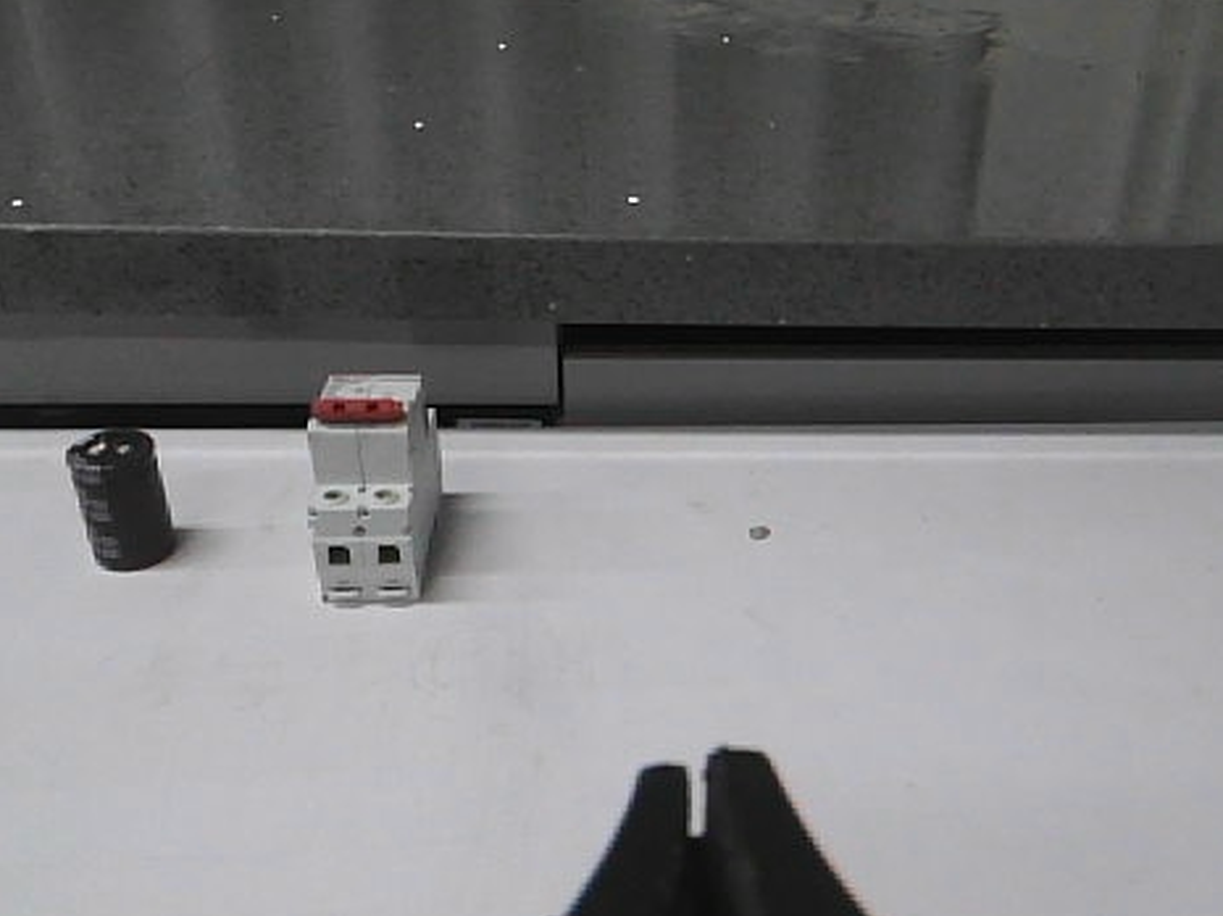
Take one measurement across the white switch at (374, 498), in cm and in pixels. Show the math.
Physical size ≈ 8.5 cm
Edges: (371, 374), (377, 600)
Size in pixels = √((377 − 371)² + (600 − 374)²) = 226 px
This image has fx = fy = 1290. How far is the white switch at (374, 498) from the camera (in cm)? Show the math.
Depth = focal length × physical size ÷ size in pixels = 1290 × 8.5 ÷ 226 = 48.5 cm
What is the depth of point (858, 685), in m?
0.445
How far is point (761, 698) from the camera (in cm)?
43.9
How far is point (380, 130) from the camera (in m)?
0.657
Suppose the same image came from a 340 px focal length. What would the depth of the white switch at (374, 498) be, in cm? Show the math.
Depth = focal length × physical size ÷ size in pixels = 340 × 8.5 ÷ 226 = 12.8 cm
